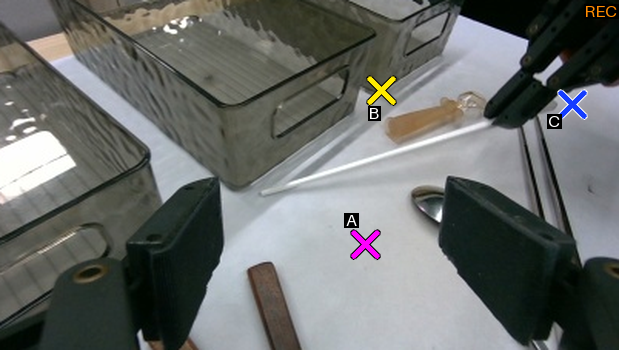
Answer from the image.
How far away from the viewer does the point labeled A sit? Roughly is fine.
Around 22 cm
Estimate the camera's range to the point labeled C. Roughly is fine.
Around 37 cm
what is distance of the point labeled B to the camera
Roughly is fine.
Around 34 cm
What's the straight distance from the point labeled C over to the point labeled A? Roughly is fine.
Around 32 cm
